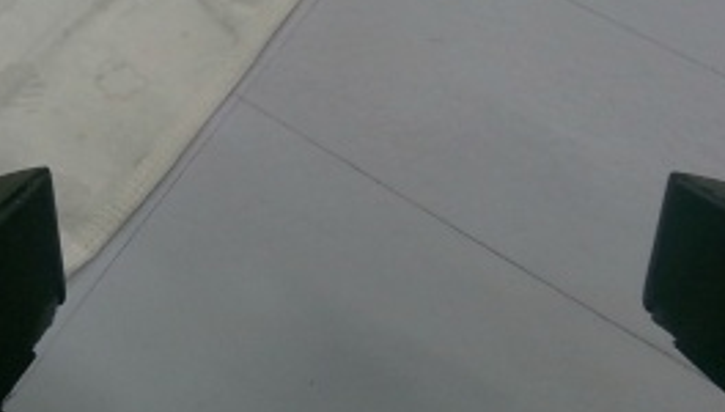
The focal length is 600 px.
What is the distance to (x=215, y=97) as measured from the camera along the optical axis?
18.0 cm

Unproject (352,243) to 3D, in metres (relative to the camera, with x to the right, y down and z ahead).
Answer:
(-0.003, 0.010, 0.173)

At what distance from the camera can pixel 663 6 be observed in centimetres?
20.9

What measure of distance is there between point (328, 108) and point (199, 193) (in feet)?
0.156

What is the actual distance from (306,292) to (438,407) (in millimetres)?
45

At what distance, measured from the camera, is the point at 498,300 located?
0.172 metres

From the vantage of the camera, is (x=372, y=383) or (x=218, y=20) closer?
(x=372, y=383)

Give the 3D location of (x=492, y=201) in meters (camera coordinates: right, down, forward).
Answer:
(0.038, -0.002, 0.181)

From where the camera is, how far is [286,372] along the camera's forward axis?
0.160 metres

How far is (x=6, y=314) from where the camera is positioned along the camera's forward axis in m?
0.073

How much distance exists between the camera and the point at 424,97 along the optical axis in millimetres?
189

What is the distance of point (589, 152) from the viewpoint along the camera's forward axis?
18.9 cm

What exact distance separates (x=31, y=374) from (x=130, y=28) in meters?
0.107

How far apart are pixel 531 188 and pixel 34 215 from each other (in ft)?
0.464

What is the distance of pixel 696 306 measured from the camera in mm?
91

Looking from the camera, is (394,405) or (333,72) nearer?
(394,405)

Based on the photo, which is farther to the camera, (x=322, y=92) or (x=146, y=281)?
(x=322, y=92)

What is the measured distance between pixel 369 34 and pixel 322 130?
0.125 feet

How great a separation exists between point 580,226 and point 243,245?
98 millimetres

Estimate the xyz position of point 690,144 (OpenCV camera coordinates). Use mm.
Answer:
(100, -20, 194)

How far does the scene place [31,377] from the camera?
0.152 meters
